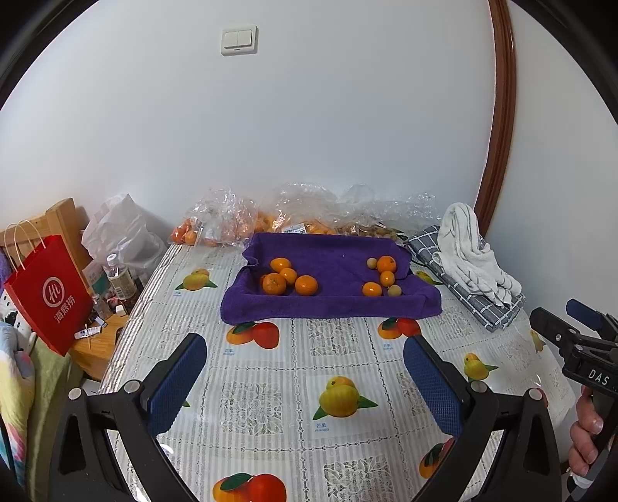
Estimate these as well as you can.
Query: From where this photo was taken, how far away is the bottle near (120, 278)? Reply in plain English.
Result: 43.5 centimetres, roughly.
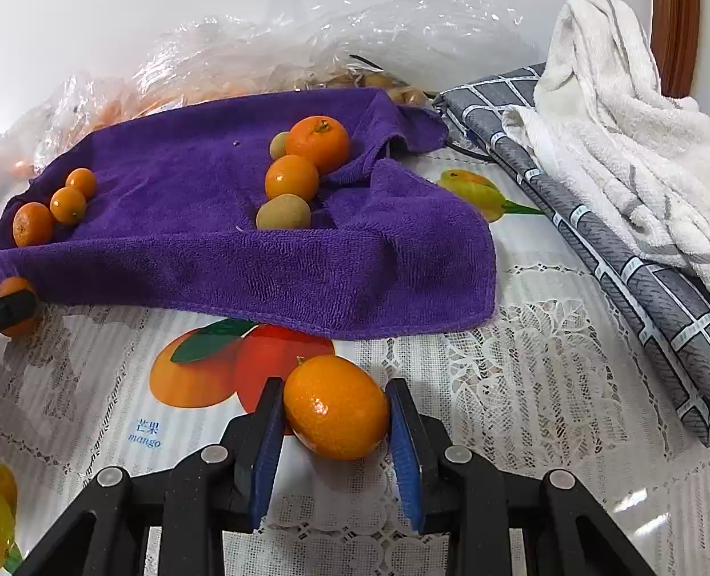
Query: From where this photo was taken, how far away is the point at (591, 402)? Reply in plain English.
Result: 11.6 centimetres, roughly.
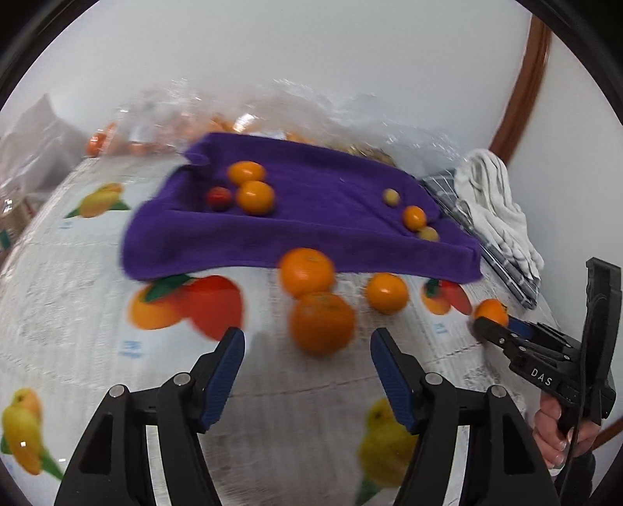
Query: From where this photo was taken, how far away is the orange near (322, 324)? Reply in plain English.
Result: 13.0 centimetres, roughly.
